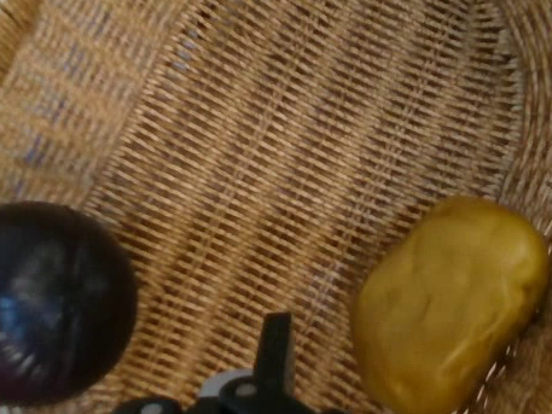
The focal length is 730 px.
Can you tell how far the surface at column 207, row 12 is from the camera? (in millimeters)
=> 352 millimeters
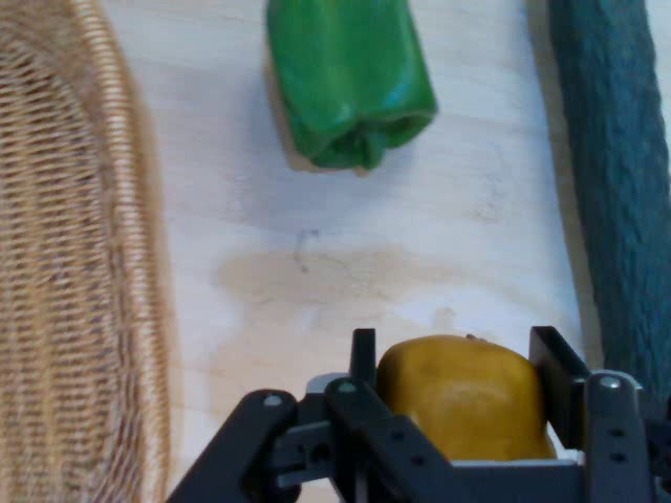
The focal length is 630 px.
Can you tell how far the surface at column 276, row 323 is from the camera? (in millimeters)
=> 319 millimeters
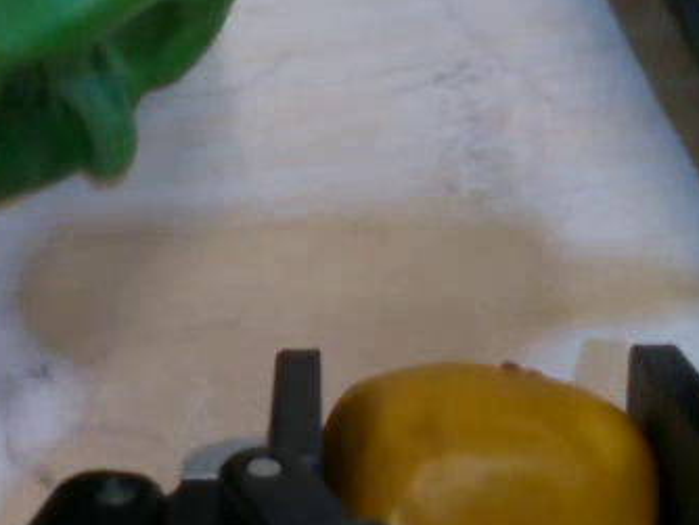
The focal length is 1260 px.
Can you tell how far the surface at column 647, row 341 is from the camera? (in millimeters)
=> 223 millimeters
